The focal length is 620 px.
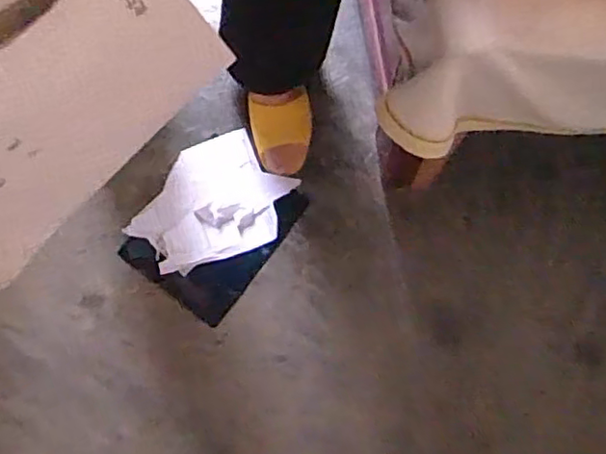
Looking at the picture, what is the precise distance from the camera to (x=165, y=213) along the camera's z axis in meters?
0.96

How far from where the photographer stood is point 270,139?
96.1 centimetres

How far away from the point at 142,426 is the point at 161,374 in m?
0.08

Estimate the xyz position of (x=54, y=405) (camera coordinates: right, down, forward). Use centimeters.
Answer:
(-36.3, 26.1, 91.0)

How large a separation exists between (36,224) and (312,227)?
54.7cm

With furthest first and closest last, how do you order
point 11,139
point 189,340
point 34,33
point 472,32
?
1. point 189,340
2. point 472,32
3. point 11,139
4. point 34,33

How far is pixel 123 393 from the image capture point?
0.92 metres

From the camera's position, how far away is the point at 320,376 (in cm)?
91.3

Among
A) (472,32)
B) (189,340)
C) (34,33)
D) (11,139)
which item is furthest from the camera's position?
(189,340)

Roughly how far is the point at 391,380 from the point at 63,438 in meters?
0.48

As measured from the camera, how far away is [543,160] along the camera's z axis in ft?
3.20

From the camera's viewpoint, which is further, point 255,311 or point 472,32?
point 255,311

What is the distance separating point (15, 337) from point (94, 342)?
0.387ft

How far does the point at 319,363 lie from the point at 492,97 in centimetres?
48.4

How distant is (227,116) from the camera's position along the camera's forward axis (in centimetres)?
98.5

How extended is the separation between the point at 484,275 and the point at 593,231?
7.04 inches

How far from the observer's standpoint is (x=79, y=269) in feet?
3.12

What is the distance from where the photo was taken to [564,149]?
0.98 meters

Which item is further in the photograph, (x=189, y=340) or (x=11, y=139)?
(x=189, y=340)

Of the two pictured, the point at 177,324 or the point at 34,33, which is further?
the point at 177,324

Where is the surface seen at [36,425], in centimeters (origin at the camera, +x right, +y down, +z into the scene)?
(-38.8, 28.9, 90.5)

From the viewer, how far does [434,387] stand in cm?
92.4

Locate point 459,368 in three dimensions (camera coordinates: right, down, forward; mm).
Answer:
(235, 214, 936)
